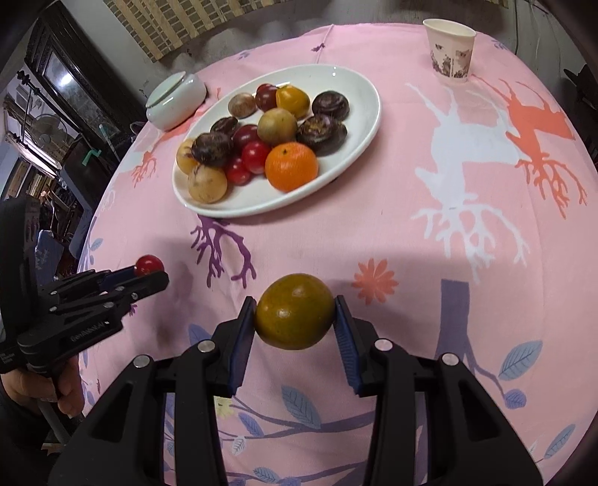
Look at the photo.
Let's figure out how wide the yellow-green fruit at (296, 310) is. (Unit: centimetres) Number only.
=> 3.7
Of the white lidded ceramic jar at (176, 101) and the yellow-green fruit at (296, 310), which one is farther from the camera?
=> white lidded ceramic jar
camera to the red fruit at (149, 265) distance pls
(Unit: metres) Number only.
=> 0.173
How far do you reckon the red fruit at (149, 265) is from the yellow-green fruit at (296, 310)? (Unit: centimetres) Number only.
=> 15.0
